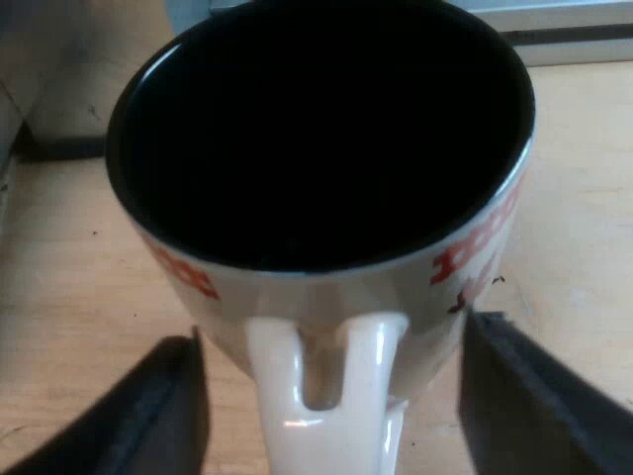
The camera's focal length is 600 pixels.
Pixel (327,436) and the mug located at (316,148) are 9 centimetres apart.
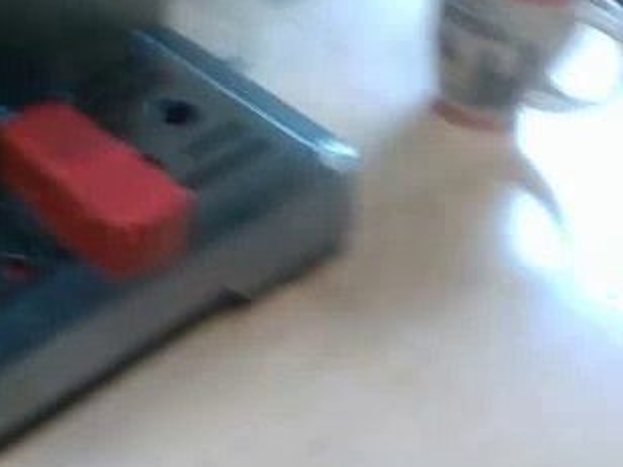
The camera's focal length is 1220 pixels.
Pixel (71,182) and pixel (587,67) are 49 centimetres apart.
